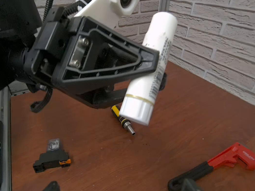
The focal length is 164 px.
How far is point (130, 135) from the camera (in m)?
0.440
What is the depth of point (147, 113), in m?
0.126
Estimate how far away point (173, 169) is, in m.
0.362
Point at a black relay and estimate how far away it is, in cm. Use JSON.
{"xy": [51, 164], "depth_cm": 35.7}
